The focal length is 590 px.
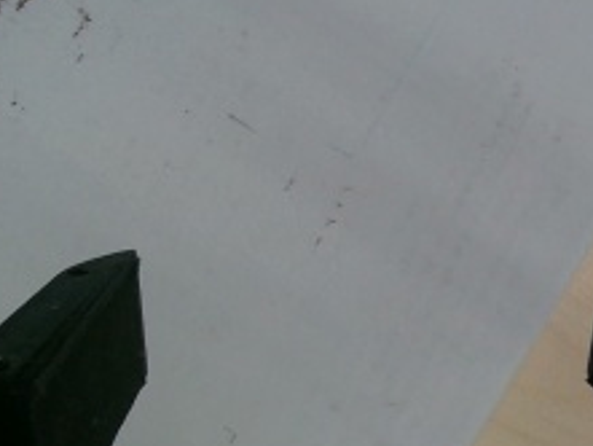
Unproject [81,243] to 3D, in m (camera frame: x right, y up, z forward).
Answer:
(-0.110, -0.011, 0.303)

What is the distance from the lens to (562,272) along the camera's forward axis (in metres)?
0.285

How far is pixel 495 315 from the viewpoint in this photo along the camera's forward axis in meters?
0.286

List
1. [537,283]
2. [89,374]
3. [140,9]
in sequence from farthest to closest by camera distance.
[140,9]
[537,283]
[89,374]

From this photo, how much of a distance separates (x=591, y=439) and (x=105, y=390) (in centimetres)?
29.4

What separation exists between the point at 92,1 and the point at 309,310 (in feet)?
0.639

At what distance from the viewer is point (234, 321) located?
0.966 feet

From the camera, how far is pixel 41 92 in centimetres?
30.9

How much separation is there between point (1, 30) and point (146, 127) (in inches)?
3.67

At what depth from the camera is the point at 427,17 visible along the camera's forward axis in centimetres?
29.6

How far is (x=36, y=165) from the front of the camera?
307 millimetres

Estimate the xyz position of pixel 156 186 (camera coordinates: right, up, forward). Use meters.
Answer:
(-0.071, 0.018, 0.301)

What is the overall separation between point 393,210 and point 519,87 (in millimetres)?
88

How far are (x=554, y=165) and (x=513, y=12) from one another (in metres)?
0.079

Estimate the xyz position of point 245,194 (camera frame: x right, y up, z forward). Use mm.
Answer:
(-26, 14, 298)

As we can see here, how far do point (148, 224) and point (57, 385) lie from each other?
0.236 metres

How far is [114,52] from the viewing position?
0.307 meters

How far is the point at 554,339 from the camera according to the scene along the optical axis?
300 mm

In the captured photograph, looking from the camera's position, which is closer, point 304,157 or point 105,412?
point 105,412

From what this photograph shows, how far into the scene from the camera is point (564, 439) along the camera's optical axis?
11.72 inches

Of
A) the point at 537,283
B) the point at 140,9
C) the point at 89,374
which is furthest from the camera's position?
the point at 140,9

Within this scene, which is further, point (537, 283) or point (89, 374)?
point (537, 283)

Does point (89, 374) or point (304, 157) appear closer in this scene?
point (89, 374)
